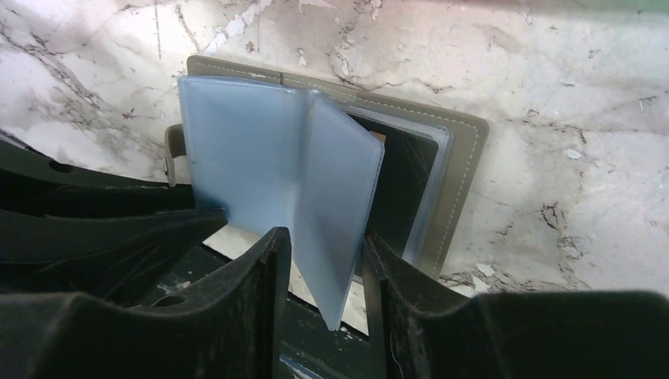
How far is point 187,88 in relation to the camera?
16.4 centimetres

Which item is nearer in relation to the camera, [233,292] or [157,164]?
[233,292]

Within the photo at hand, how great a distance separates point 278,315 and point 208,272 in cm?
16.9

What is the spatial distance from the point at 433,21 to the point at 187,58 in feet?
0.451

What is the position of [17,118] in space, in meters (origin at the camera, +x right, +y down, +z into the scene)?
(-0.275, -0.063, 0.293)

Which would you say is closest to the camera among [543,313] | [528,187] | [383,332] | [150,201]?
[543,313]

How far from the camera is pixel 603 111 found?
0.416 feet

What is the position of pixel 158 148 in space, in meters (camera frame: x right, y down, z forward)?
(-0.123, -0.029, 0.235)

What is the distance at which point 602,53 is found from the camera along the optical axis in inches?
4.76

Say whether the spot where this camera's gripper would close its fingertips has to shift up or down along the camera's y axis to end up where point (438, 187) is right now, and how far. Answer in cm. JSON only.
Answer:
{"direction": "up", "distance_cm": 2.1}

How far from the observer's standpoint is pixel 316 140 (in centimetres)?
16.1

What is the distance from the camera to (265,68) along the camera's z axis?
0.177 meters

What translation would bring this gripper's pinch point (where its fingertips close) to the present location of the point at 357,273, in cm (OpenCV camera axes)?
(1.7, 2.8, 4.7)

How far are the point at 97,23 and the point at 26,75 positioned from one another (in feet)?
0.346

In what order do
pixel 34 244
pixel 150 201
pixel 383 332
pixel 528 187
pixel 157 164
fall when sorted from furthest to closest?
pixel 157 164 → pixel 150 201 → pixel 528 187 → pixel 34 244 → pixel 383 332

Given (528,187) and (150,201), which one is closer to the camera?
(528,187)

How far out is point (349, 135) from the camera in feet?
0.438

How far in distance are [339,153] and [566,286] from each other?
12.2 cm

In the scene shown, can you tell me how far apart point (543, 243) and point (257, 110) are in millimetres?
147

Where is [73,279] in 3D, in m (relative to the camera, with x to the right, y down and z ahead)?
(-0.119, 0.040, 0.154)

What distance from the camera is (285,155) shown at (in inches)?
7.03

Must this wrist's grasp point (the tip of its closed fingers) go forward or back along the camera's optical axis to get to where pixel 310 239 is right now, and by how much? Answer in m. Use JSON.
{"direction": "forward", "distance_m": 0.030}

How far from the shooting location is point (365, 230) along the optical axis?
0.138 metres

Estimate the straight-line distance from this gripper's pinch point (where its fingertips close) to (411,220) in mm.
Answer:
49

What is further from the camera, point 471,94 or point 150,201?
point 150,201

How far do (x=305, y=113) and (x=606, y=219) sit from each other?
0.138 meters

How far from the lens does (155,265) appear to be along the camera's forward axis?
7.41 inches
